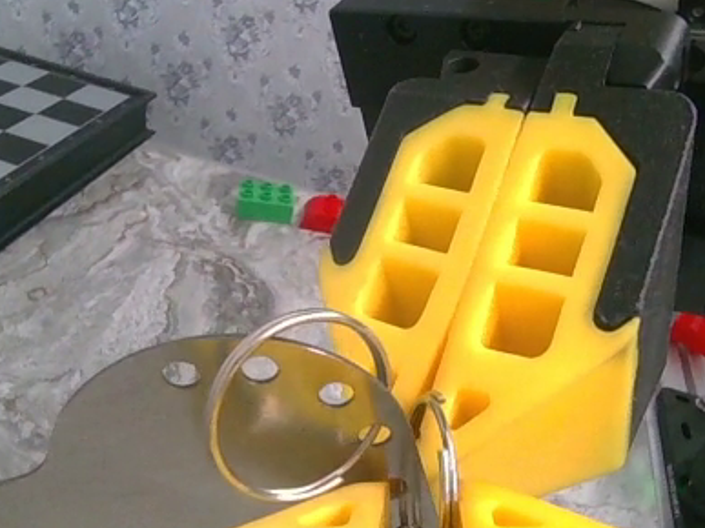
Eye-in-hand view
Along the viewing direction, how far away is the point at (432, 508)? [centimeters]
9.2 centimeters
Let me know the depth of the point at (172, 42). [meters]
0.725 meters
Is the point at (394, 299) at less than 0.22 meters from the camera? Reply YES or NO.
YES
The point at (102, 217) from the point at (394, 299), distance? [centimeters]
51.4 centimeters
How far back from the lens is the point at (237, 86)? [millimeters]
733 millimeters
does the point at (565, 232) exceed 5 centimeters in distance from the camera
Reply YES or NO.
YES
